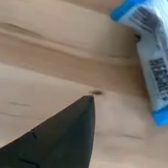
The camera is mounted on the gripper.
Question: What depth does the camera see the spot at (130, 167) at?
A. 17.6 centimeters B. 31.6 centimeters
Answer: A.

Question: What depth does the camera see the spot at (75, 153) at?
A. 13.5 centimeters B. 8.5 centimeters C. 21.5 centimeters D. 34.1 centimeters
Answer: B.

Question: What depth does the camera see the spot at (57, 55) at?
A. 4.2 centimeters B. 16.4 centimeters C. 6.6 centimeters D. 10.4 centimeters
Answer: B.

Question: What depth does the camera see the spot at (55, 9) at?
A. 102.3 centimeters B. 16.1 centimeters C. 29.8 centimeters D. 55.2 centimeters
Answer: B.

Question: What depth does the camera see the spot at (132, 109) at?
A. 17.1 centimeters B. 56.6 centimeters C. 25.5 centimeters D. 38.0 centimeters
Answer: A.

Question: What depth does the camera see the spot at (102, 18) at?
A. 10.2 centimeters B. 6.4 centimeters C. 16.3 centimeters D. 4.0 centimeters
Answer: C.

